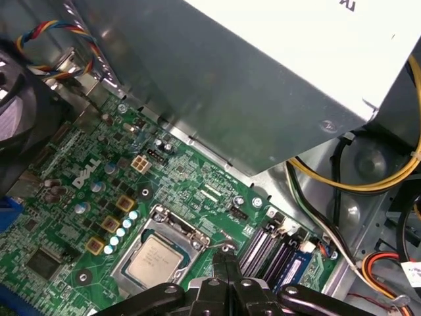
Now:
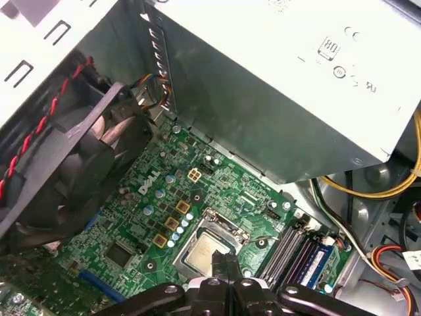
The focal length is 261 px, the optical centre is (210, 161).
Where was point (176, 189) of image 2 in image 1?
[120, 182]
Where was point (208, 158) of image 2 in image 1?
[158, 142]
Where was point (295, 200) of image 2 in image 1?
[270, 196]
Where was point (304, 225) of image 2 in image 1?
[278, 227]
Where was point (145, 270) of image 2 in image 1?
[76, 283]
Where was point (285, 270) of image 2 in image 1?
hidden
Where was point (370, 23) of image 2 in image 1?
out of view
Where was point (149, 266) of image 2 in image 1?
[82, 278]
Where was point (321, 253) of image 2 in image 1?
[298, 263]
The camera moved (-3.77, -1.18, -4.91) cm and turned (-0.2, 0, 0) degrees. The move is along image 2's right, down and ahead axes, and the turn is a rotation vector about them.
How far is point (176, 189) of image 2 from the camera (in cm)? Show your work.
Same point in image 1: (120, 182)
Lens distortion: small
With the camera's turn undone = (120, 182) rotated by (0.2, 0, 0) degrees = (120, 181)
Parallax in x = 120 - 176 = -56 px
Pixels from centre = 120 - 210 = -90 px
Depth = (focal length * move right - pixels from centre * move ahead) / parallax = (261 * (-3.77) - (-90) * (-4.91)) / (-56) = (-983.97 - 441.9) / (-56) = -1425.87 / (-56) = 25.5 cm
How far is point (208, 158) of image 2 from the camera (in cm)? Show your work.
Same point in image 1: (158, 142)
Lens distortion: small
With the camera's turn undone = (158, 142) rotated by (0.2, 0, 0) degrees = (158, 141)
Parallax in x = 158 - 208 = -50 px
Pixels from centre = 158 - 210 = -52 px
Depth = (focal length * move right - pixels from centre * move ahead) / parallax = (261 * (-3.77) - (-52) * (-4.91)) / (-50) = (-983.97 - 255.32) / (-50) = -1239.29 / (-50) = 24.8 cm
